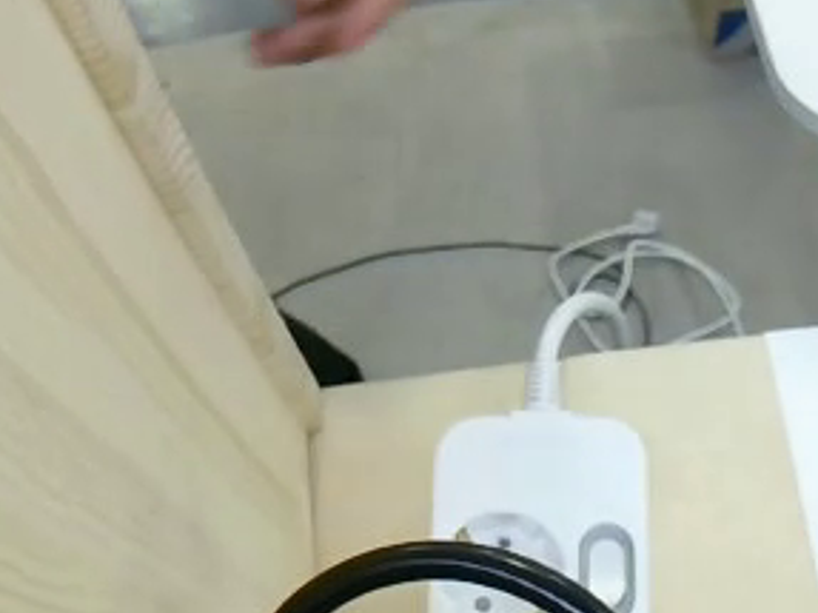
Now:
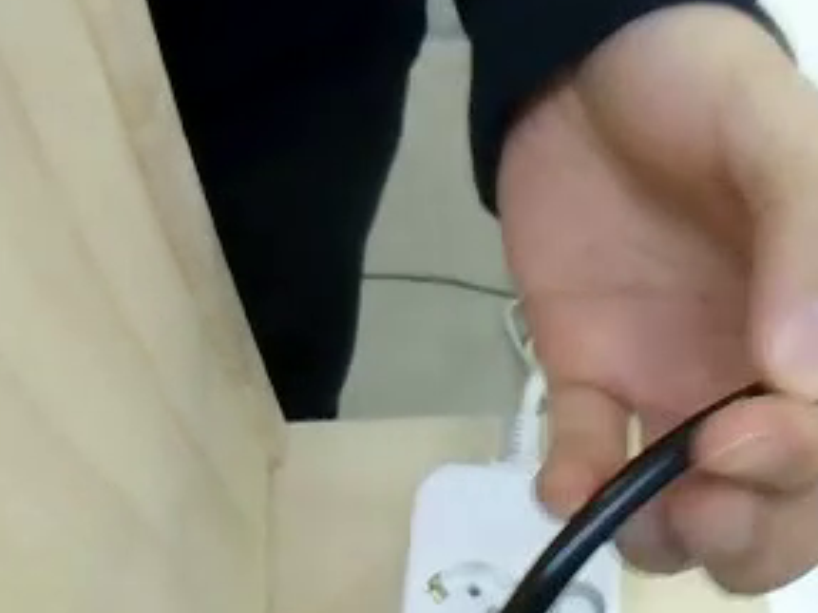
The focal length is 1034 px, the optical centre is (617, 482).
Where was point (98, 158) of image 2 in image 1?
[76, 139]
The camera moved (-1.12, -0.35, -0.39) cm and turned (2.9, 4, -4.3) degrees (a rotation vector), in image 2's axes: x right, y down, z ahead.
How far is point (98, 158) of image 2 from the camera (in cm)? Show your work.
Same point in image 1: (76, 139)
Lens distortion: too large to triangulate
Depth by eye ≈ 15.7 cm
